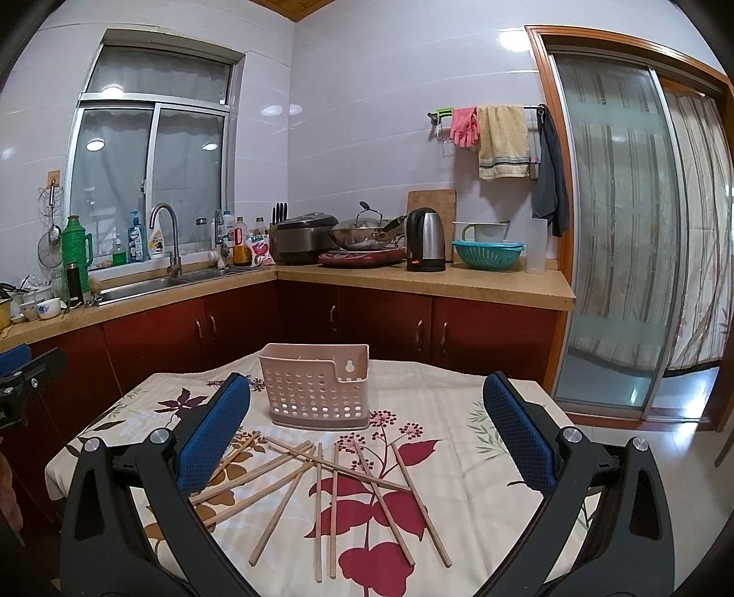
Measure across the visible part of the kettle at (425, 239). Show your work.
Physical size ≈ 13.9 cm
Edges: (406, 240), (444, 239)
Size in pixels = sqrt((444 - 406)^2 + (240 - 239)^2) = 38 px
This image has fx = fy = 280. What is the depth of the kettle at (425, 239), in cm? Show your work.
Distance = focal length * physical size / size in pixels = 280 * 13.9 / 38 = 102.4 cm
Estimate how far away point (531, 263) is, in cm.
94.9
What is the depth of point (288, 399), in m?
0.459
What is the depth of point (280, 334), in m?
1.265
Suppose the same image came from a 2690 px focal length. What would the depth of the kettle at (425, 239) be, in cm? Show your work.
Distance = focal length * physical size / size in pixels = 2690 * 13.9 / 38 = 984.0 cm
